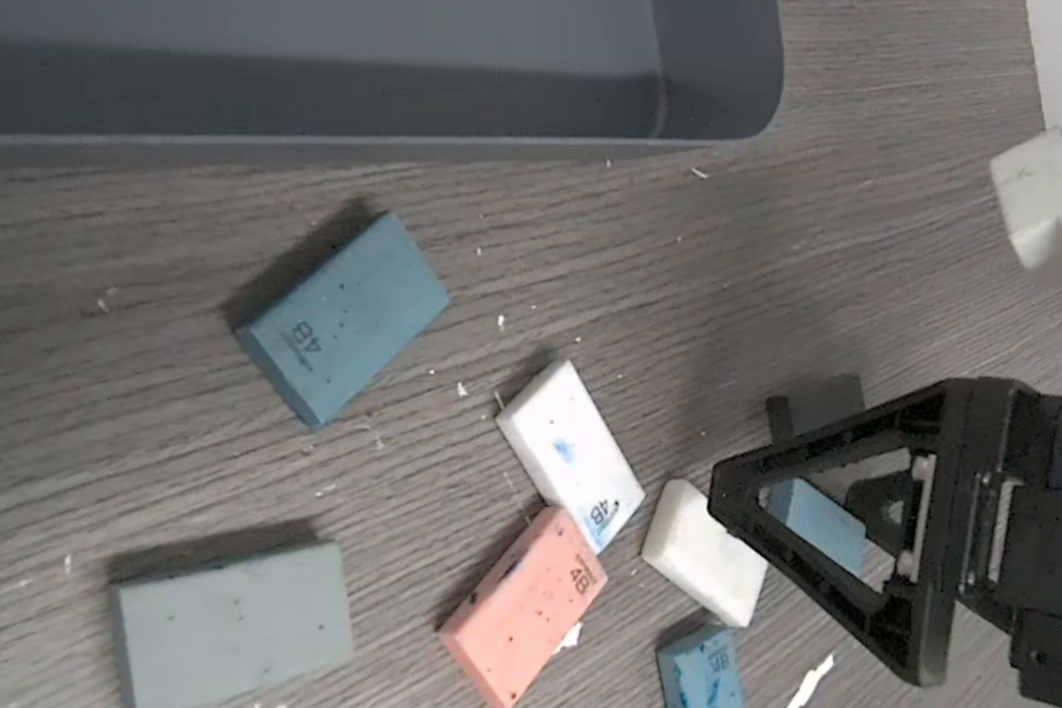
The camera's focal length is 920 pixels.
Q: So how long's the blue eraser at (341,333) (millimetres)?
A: 46 mm
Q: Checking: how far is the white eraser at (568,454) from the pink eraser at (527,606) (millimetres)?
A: 40 mm
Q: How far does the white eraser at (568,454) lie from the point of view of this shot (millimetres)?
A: 250 mm
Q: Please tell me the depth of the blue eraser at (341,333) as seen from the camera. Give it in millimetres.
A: 205 mm
